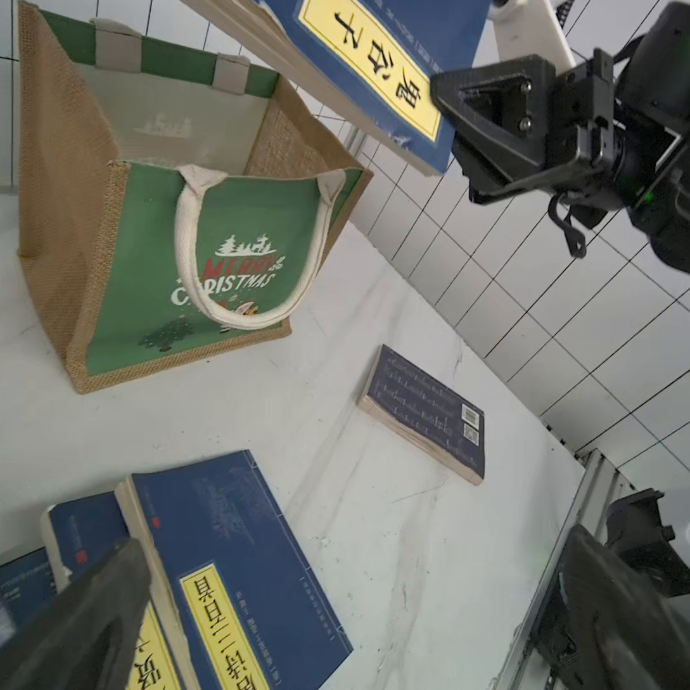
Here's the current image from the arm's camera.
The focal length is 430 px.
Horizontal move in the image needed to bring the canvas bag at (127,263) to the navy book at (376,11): right.
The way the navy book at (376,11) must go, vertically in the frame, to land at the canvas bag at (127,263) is down.
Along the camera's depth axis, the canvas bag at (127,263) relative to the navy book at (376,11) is farther.
